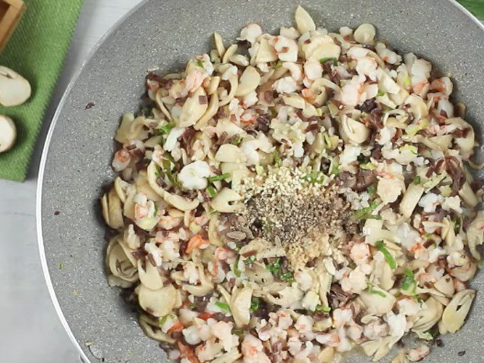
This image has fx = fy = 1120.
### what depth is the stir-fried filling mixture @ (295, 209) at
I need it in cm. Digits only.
64.2

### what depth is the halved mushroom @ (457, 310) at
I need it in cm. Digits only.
66.8

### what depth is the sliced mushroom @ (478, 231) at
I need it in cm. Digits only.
66.6

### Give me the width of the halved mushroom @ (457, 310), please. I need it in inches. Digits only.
0.5

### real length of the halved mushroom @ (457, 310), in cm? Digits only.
3.0

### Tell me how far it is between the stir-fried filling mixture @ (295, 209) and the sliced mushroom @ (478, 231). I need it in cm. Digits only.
11.2

